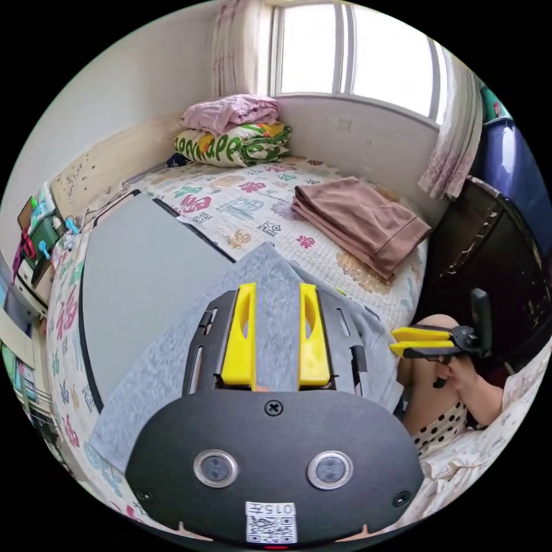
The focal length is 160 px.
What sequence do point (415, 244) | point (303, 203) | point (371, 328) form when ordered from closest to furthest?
1. point (371, 328)
2. point (415, 244)
3. point (303, 203)

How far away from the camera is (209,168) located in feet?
4.812

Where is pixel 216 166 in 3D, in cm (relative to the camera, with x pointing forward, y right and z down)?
(148.3, -69.3, -130.9)

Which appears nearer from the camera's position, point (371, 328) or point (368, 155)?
point (371, 328)

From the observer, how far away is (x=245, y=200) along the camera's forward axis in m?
0.911

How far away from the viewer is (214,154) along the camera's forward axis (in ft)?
4.244

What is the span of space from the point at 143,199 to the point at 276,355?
1.617m

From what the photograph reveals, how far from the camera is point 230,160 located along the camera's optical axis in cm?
129.4

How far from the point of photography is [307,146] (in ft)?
4.961

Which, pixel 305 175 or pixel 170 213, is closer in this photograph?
pixel 170 213

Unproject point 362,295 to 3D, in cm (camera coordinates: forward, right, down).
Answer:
(52.6, 30.1, 4.9)

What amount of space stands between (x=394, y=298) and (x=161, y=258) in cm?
95.1

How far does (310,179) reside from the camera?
1.215 meters

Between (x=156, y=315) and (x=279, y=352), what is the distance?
1.336 feet

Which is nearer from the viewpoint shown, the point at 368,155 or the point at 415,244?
the point at 415,244

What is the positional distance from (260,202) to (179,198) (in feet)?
2.114

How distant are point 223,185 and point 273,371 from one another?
1.287 metres

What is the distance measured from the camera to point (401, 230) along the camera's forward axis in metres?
0.600

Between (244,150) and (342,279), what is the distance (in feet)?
5.144

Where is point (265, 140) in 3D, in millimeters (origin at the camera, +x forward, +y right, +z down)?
(1341, -124, -1519)

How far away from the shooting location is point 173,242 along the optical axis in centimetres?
62.9

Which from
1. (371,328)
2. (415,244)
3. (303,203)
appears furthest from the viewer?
(303,203)

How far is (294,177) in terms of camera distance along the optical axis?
4.032 feet
